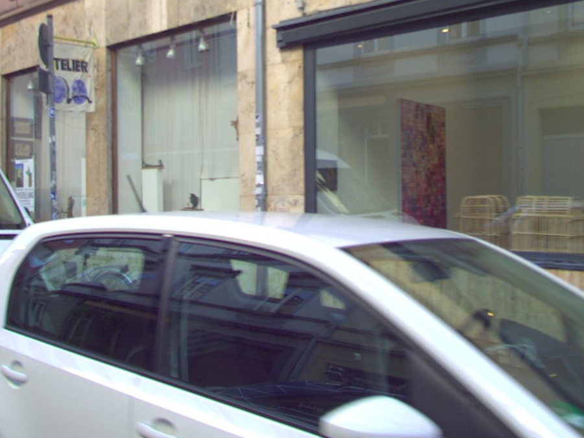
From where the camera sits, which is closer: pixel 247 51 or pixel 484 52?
pixel 247 51

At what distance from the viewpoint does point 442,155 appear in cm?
948

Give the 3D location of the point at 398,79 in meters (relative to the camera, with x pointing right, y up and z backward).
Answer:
(1.40, 1.79, -8.59)

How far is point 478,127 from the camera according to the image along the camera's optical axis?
424 inches

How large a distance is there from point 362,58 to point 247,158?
1.85m

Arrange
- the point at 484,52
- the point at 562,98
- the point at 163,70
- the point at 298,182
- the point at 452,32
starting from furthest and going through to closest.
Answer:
1. the point at 484,52
2. the point at 562,98
3. the point at 163,70
4. the point at 298,182
5. the point at 452,32

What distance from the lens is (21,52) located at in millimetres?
10191

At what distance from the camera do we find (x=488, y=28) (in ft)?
20.3

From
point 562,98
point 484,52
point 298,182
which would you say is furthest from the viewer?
point 484,52

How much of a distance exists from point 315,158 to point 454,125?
13.5 feet

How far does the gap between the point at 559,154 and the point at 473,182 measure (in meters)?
1.31

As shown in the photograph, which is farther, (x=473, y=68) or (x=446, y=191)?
(x=473, y=68)

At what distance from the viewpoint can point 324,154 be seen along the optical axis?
22.7ft

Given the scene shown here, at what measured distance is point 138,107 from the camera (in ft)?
30.4

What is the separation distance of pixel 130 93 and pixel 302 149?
359 cm

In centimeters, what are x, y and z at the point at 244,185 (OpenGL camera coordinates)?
(-61, 42, -818)

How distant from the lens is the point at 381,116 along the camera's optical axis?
828 cm

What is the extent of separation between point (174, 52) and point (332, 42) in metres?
2.63

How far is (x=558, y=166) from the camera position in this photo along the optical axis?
10335 millimetres

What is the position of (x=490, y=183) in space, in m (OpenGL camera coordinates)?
(3.27, 0.59, -11.00)

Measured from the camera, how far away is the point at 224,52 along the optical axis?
8.49 meters

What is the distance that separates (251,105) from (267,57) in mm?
543
